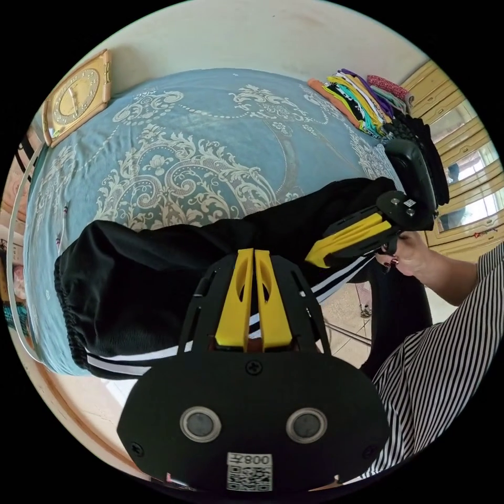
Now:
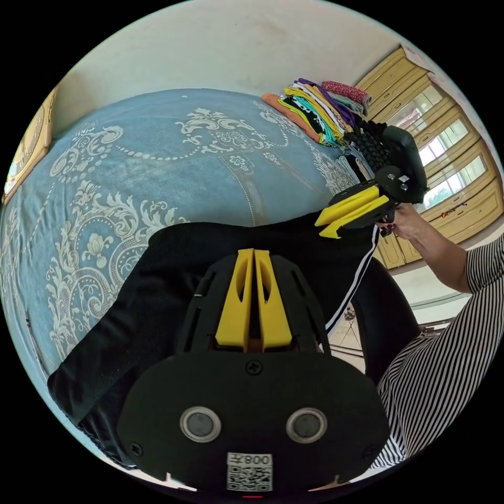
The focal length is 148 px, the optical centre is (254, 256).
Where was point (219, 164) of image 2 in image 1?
[263, 125]
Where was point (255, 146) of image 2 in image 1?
[296, 118]
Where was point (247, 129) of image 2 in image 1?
[290, 105]
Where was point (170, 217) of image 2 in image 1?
[220, 151]
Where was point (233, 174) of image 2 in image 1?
[274, 133]
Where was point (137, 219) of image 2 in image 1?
[194, 149]
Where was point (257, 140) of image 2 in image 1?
[298, 115]
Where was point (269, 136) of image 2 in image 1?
[310, 114]
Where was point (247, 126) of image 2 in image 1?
[290, 103]
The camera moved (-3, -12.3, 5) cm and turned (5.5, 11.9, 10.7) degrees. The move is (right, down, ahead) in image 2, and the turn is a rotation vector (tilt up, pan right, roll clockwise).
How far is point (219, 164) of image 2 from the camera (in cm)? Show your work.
Same point in image 1: (263, 125)
Lens distortion: too large to triangulate
Depth by eye ≈ 32.2 cm
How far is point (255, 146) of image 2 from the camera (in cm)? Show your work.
Same point in image 1: (296, 118)
Lens distortion: too large to triangulate
Depth by eye ≈ 40.5 cm
